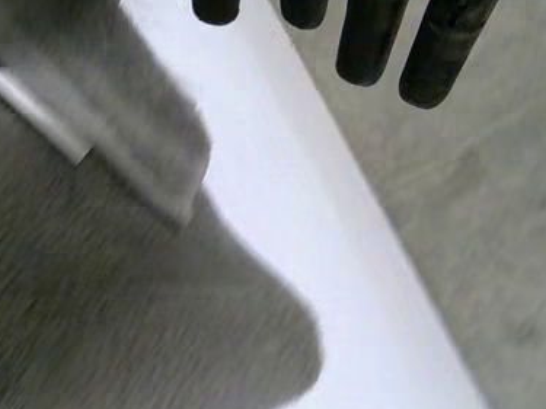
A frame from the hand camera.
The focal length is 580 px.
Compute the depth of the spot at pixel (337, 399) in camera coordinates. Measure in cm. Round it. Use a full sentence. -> From where the picture was taken, the spot at pixel (337, 399) is about 38 centimeters away.
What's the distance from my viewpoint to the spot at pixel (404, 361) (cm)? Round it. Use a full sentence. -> Along the camera's viewing axis, the spot at pixel (404, 361) is 54 centimeters out.
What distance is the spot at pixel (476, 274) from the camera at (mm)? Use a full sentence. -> The estimated depth of the spot at pixel (476, 274) from the camera is 658 millimeters.
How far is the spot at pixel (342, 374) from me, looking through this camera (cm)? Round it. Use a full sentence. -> The estimated depth of the spot at pixel (342, 374) from the camera is 41 centimeters.
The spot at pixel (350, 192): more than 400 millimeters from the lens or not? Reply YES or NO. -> YES
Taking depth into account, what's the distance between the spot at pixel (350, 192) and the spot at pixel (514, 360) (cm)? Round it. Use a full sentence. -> The spot at pixel (350, 192) and the spot at pixel (514, 360) are 24 centimeters apart.
